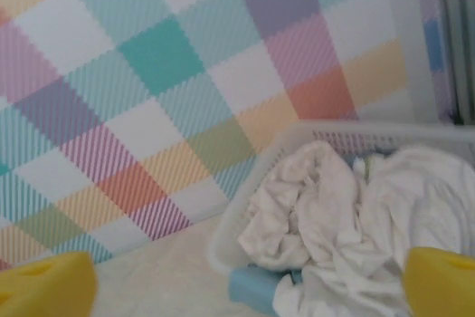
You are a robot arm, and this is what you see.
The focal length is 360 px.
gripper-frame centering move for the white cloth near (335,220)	Right 0.10 metres, down 0.19 metres.
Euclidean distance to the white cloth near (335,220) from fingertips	0.33 metres.
